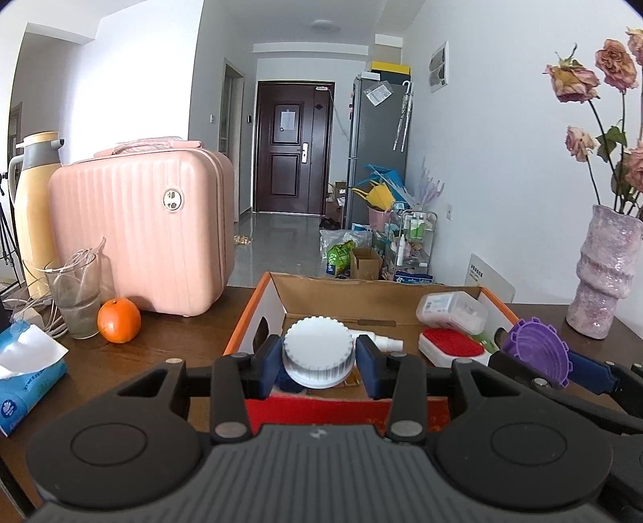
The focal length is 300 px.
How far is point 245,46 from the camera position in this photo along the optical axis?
3163 millimetres

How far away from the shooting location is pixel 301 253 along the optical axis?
3056 mm

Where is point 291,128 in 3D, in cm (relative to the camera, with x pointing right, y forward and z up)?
(-42.5, 418.7, 211.3)

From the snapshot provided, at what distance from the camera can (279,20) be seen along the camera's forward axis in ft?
8.770

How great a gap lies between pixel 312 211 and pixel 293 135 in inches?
48.31

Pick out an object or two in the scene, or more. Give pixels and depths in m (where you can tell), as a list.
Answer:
- wooden table [181,342]: 0.356 m
- clear plastic container [452,308]
- white ribbed cap [318,352]: 0.140 m
- orange [119,321]: 0.315 m
- pink suitcase [141,229]: 0.342 m
- open cardboard box [257,318]: 0.326 m

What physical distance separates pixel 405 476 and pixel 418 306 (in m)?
0.384

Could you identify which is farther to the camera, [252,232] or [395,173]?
[252,232]

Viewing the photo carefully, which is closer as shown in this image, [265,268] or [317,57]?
[265,268]

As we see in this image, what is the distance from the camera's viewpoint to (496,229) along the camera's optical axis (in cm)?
115.2

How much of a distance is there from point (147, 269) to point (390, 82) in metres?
2.940

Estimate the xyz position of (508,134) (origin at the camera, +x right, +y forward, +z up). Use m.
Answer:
(0.804, 1.003, 0.571)

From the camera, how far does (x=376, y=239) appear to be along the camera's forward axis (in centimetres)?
248.1

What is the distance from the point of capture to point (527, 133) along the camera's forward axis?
86.8 cm

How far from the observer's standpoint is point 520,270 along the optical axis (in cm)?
96.7

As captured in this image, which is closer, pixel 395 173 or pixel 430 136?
pixel 430 136

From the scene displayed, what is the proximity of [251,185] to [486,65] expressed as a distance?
12.649 ft

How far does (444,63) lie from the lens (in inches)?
61.87
